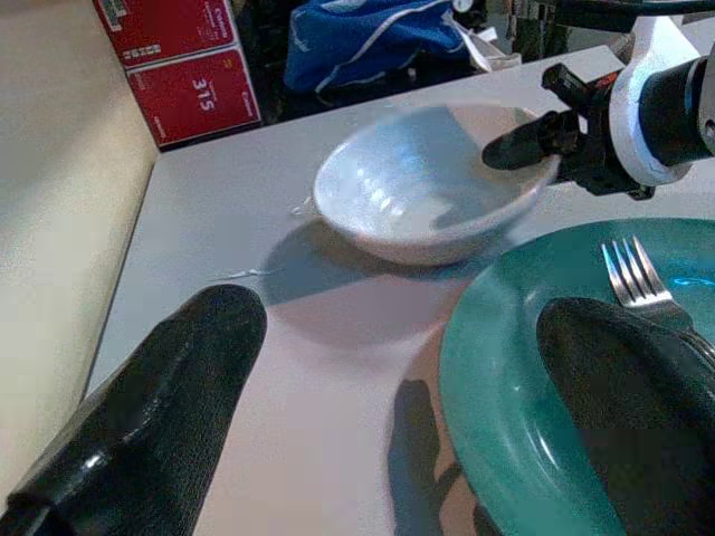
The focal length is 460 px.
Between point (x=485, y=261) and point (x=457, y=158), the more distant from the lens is point (x=457, y=158).
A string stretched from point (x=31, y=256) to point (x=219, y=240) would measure 13.5cm.
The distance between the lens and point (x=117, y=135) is 48.9cm.
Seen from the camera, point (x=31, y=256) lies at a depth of 28.1cm.
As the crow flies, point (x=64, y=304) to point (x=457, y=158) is 29.7cm.
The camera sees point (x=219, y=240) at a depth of 38.5cm.
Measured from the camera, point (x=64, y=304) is 30.0cm away.
